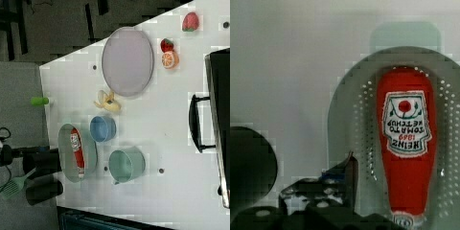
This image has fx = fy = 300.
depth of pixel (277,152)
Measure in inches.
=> ~14.6 inches
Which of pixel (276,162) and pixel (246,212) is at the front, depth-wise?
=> pixel (246,212)
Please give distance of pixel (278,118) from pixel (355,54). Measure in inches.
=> ~4.9 inches
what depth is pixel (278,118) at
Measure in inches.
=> ~14.8 inches
